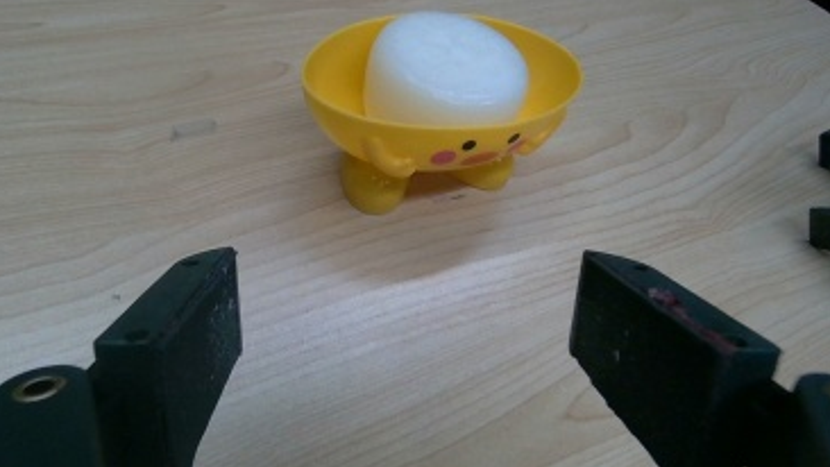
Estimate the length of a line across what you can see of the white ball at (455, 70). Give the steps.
Physical size ≈ 6.3 cm
Opposite edges: (369, 62), (527, 78)
Size in pixels = √((527 - 369)² + (78 - 62)²) = 159 px
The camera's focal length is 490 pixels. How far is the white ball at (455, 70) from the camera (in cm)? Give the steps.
Depth = focal length · physical size / size in pixels = 490 · 6.3 / 159 = 19.4 cm
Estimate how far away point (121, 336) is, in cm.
6.7
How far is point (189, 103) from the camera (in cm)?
24.5
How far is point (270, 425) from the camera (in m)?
0.17
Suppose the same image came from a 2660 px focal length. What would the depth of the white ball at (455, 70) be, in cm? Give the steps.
Depth = focal length · physical size / size in pixels = 2660 · 6.3 / 159 = 105.4 cm
